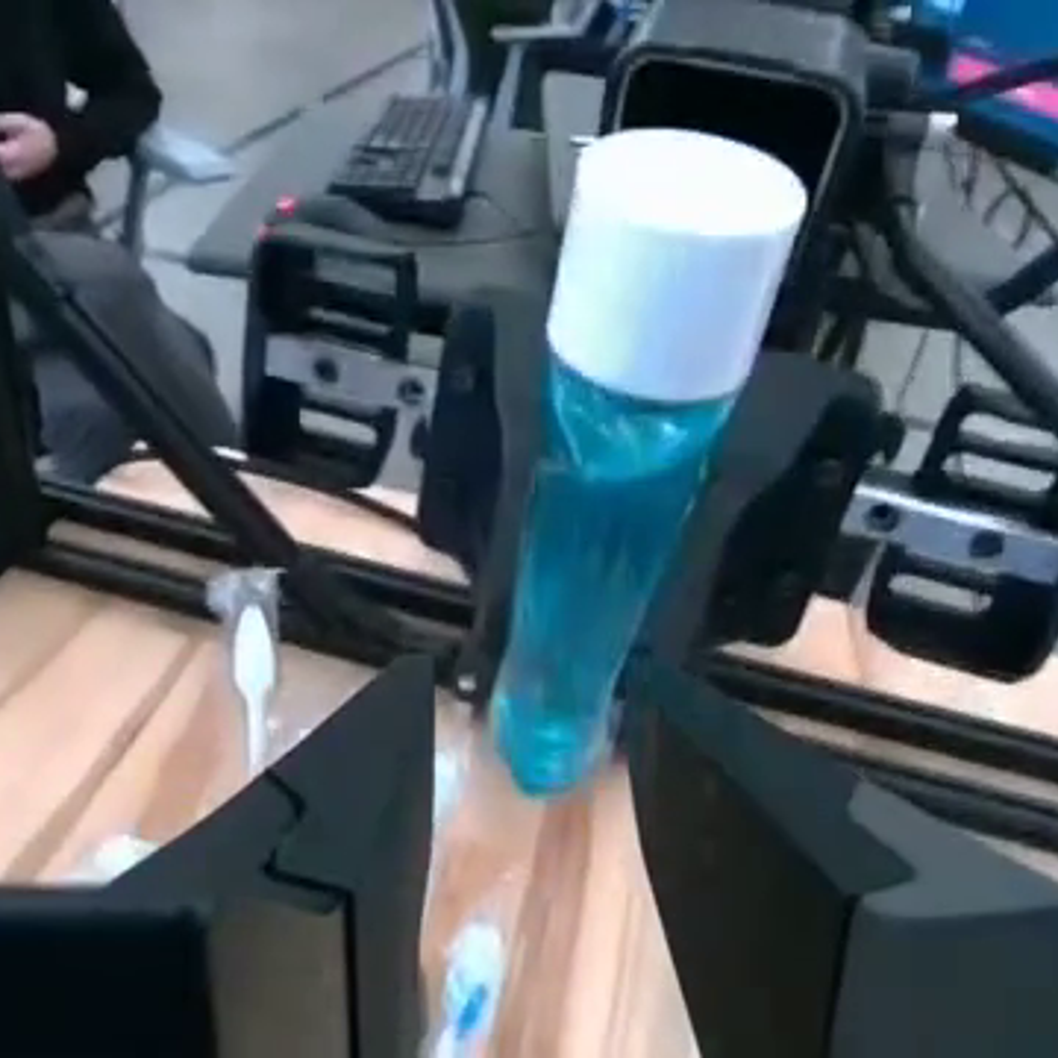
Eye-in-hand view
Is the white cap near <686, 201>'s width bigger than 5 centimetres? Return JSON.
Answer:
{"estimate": false}
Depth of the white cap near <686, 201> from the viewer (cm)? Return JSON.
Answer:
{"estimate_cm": 8.6}
